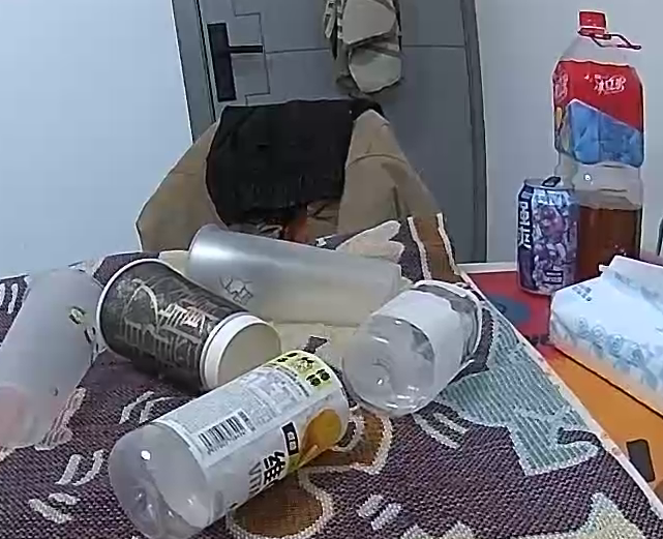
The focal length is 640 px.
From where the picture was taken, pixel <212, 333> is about 42.6 centimeters away.
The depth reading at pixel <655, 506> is 31.0 centimeters.
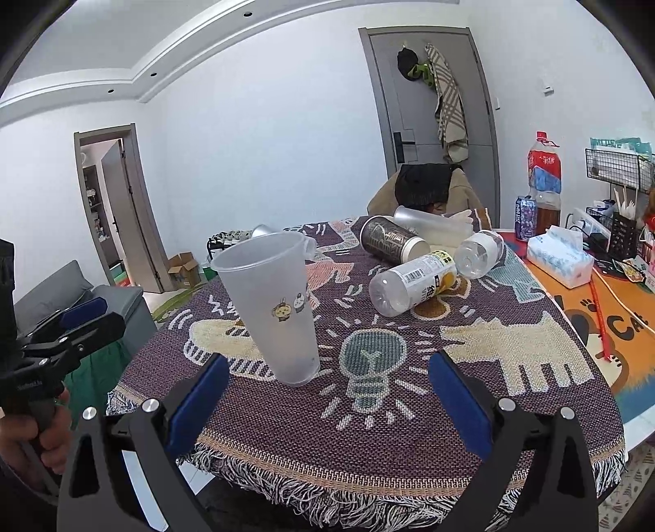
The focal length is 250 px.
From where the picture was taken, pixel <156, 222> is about 247.9 centimeters away.
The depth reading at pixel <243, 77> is 156.9 centimeters.
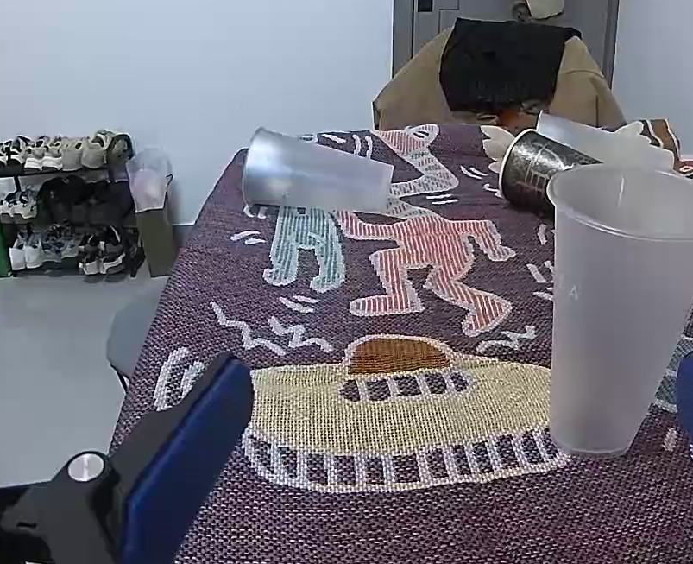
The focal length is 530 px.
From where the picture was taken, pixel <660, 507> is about 23.0 centimeters away.
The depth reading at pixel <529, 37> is 110.0 centimeters.
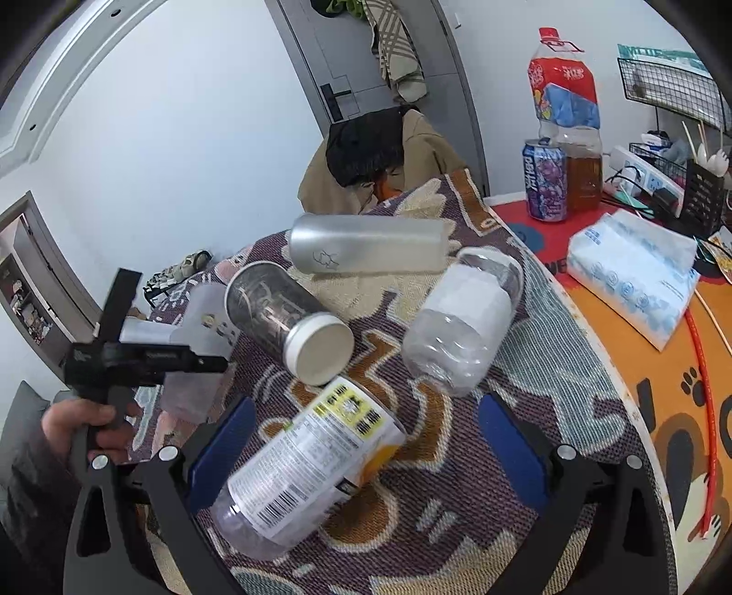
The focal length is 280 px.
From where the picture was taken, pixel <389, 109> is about 69.7 centimeters away.
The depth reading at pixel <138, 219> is 147.7 centimeters.
